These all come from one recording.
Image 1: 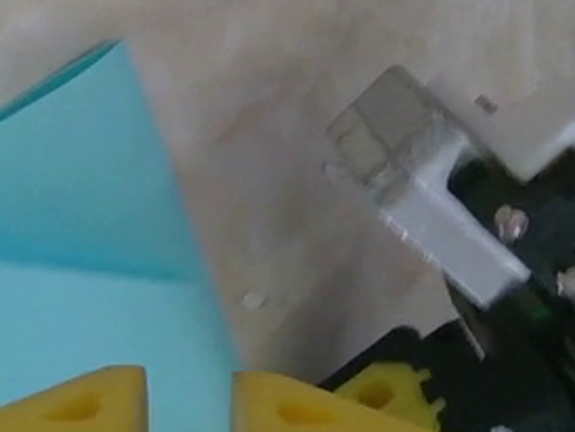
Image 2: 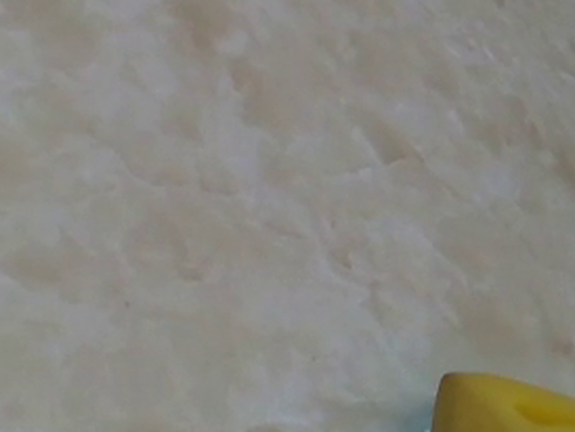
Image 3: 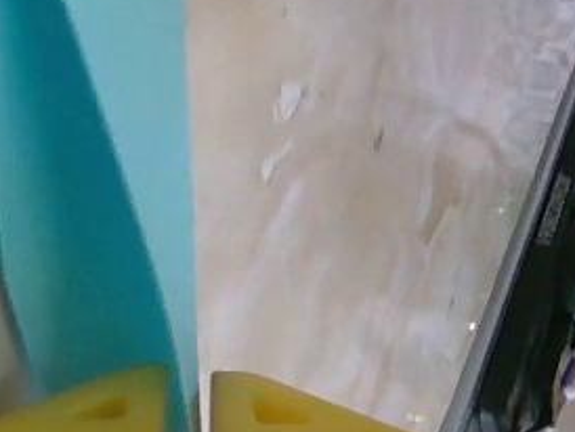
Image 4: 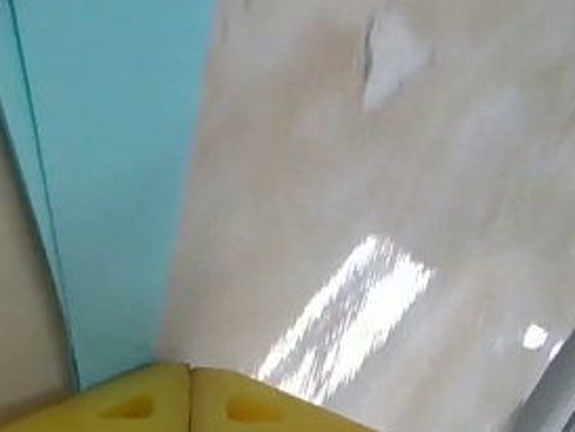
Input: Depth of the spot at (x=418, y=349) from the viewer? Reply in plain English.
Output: 141 mm or so.
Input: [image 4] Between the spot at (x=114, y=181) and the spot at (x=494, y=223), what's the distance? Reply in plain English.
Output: Just about 84 mm.
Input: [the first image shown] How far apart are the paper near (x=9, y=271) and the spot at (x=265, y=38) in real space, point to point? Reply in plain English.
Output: About 99 mm.
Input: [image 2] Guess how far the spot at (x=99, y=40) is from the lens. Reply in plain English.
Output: About 371 mm from the camera.
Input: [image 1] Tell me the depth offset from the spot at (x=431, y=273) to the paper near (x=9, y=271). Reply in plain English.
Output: Roughly -159 mm.
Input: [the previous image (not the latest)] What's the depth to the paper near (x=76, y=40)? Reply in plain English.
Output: I'd say 77 mm.
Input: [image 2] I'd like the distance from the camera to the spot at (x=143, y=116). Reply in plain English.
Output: Somewhere near 369 mm.
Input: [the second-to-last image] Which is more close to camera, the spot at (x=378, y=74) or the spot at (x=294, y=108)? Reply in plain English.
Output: Looks like the spot at (x=294, y=108).
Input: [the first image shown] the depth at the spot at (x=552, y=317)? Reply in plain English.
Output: 204 mm from the camera.
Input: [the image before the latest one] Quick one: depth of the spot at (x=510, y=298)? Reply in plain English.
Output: Estimated at 313 mm.
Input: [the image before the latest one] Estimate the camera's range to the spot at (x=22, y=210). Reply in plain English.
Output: 79 mm, roughly.
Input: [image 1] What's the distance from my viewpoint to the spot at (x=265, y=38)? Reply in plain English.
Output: The spot at (x=265, y=38) sits about 218 mm away.
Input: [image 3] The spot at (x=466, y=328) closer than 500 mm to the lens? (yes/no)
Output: Yes.
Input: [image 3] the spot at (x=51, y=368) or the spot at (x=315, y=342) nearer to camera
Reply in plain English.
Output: The spot at (x=51, y=368).
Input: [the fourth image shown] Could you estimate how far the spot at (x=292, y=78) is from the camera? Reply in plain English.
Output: 95 mm.
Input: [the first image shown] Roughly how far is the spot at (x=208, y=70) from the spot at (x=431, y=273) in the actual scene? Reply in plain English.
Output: Approximately 144 mm.
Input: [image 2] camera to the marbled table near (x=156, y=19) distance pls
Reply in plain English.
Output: 398 mm.
